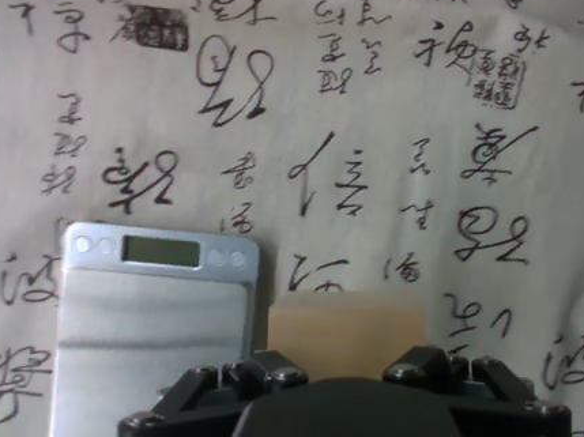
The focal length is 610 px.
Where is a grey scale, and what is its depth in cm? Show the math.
Location: (151, 315)
Edges: (56, 328), (251, 341)
Apparent size = sqrt((251 - 56)^2 + (341 - 328)^2) = 195 px
Actual size ≈ 10.5 cm
Depth = focal length * actual size / apparent size = 610 * 10.5 / 195 = 32.8 cm
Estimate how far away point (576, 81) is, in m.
0.331
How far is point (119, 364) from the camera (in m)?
0.334
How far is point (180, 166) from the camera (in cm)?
34.5
